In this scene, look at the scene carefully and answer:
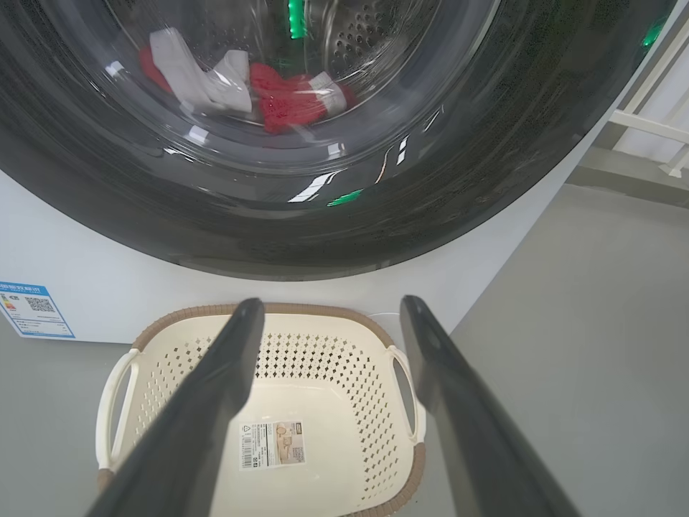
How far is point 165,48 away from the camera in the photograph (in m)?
0.295

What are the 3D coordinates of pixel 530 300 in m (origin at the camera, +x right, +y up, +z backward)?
(0.398, -0.092, -0.764)

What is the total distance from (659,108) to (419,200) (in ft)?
4.925

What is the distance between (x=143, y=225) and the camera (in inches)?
11.20

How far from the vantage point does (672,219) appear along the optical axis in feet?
4.043

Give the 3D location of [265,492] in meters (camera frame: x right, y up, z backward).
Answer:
(-0.092, -0.273, -0.398)

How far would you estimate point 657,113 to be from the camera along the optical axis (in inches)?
49.08

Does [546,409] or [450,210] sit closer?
[450,210]

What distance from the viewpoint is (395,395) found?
401 millimetres

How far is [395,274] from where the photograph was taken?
0.420m

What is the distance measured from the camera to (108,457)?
10.85 inches

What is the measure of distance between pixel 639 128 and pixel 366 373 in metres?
1.480

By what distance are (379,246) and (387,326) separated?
8.29 inches

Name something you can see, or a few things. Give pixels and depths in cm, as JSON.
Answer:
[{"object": "blue sticker", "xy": [29, 308], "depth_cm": 40.2}]

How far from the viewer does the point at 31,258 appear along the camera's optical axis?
0.345m

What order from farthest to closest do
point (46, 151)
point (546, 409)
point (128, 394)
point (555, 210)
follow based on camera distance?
point (555, 210) > point (546, 409) > point (128, 394) > point (46, 151)

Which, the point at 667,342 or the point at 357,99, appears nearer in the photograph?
the point at 357,99

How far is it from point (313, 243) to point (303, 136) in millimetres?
111
